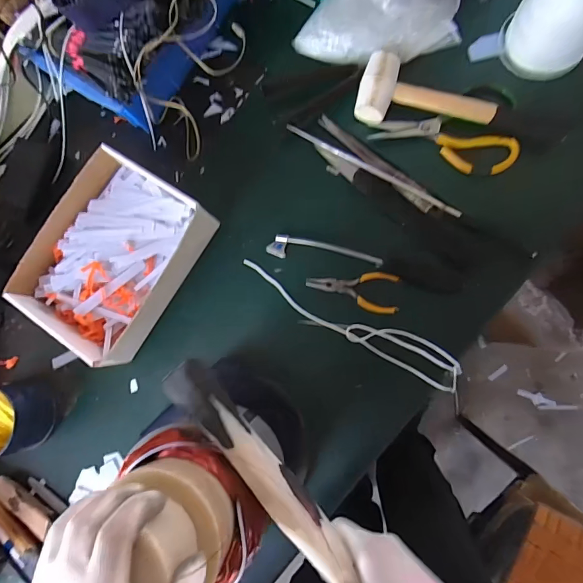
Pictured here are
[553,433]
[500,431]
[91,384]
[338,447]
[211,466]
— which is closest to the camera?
[211,466]

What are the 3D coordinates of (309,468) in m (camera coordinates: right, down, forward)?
(0.023, 0.224, 0.490)

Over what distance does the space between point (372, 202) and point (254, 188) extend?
0.171 m

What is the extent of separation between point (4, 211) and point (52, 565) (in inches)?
21.73

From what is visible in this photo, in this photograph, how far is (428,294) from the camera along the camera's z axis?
1.609 feet

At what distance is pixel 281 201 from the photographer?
0.553 metres

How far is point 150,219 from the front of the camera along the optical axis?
529 mm

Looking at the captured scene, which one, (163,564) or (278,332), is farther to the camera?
(278,332)

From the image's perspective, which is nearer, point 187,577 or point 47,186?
point 187,577

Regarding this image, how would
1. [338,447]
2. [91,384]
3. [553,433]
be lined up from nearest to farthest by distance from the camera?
1. [338,447]
2. [91,384]
3. [553,433]

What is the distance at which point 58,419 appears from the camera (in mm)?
558

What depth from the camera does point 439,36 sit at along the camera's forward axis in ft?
1.710

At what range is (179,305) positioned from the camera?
54.8 centimetres

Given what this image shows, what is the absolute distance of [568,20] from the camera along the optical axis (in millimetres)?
445

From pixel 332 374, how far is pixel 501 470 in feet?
3.039

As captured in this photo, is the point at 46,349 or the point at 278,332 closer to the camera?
the point at 278,332

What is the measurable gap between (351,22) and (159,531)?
0.608 metres

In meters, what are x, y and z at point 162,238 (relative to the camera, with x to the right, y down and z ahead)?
(-0.175, -0.071, 0.525)

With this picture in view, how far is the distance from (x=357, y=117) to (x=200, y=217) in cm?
24.8

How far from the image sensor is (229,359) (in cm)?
51.0

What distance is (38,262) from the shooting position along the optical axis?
528 millimetres

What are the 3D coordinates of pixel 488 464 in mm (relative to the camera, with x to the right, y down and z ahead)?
(581, 511, 1142)

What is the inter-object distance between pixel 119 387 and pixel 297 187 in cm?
37.9
